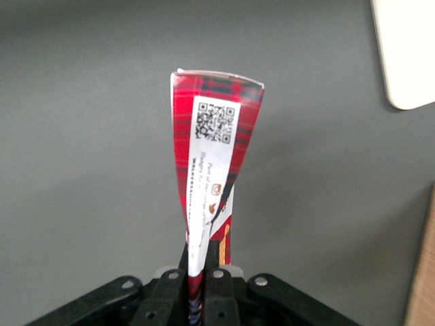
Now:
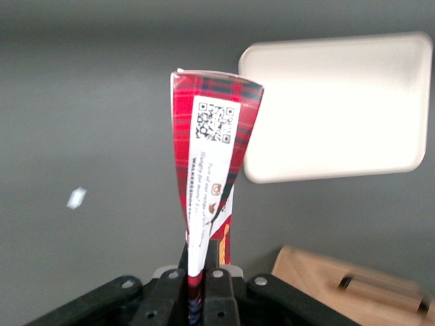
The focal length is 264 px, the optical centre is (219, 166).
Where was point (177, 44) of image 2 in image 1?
out of view
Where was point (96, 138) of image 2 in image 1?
hidden
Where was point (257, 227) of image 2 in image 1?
[409, 164]
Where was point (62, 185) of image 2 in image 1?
hidden
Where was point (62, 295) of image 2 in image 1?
hidden
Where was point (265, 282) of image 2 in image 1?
on the gripper
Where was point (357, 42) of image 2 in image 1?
out of view
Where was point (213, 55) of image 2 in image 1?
out of view
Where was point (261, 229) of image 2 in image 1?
[414, 165]
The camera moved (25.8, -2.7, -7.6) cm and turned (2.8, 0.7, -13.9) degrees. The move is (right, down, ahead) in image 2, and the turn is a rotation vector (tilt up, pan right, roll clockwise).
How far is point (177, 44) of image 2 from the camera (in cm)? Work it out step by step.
Match in image 1: out of view, so can't triangulate
Depth by eye ~ 49.6 cm
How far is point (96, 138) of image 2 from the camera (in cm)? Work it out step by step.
Match in image 1: hidden, so can't triangulate
Depth by eye ~ 52.1 cm
